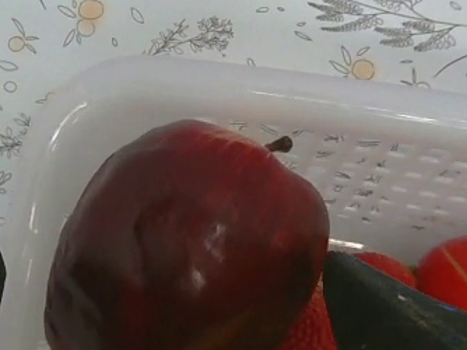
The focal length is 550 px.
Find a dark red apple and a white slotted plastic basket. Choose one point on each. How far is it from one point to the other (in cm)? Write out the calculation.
Dark red apple: pixel (192, 251), depth ≈ 13.8 cm
White slotted plastic basket: pixel (415, 170), depth ≈ 18.0 cm
Gap in the image plane ≈ 7.9 cm
Depth gap = 18.0 − 13.8 = 4.2 cm
Total distance = √(gap in the image plane² + depth gap²) = √(7.9² + 4.2²) = 8.9 cm
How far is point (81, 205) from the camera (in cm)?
15.3
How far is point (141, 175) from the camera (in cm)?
14.4
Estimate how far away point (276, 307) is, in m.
0.15
